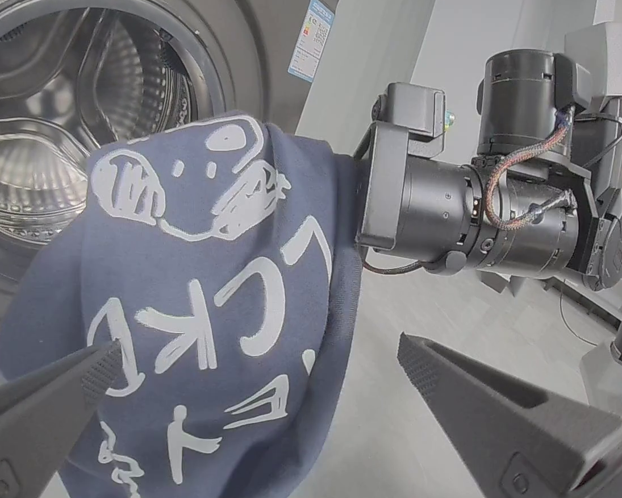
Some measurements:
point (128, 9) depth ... 16.0 cm
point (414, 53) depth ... 204.2 cm
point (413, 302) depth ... 121.9 cm
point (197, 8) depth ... 20.9 cm
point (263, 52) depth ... 29.9 cm
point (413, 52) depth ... 201.3 cm
